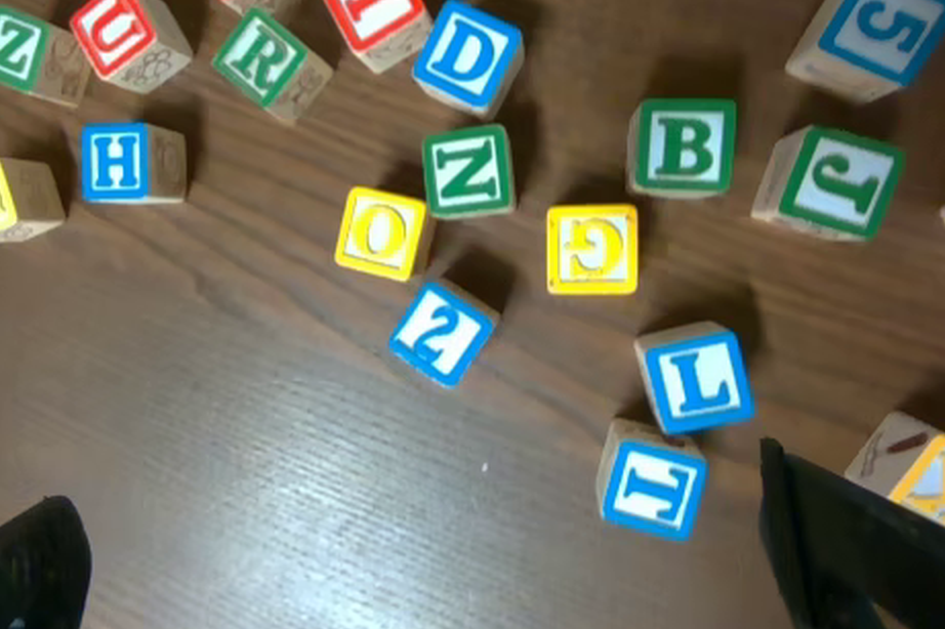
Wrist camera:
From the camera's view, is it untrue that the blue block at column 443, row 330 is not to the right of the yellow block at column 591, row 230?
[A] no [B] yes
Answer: [A] no
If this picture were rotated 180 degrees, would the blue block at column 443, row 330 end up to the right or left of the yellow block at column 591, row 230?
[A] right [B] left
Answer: [A] right
